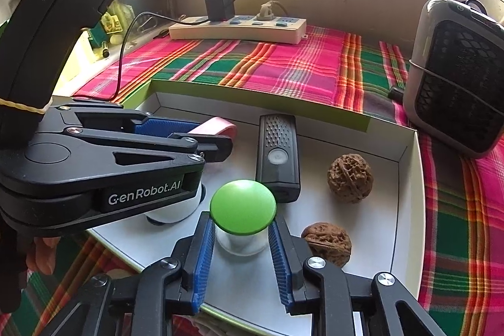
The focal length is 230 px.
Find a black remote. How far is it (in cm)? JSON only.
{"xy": [278, 168], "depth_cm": 13.9}
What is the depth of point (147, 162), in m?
0.094
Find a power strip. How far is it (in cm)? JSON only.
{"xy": [282, 29], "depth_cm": 31.2}
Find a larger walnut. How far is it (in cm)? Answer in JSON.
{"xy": [328, 241], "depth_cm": 10.4}
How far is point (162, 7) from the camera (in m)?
0.493
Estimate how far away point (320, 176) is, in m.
0.157
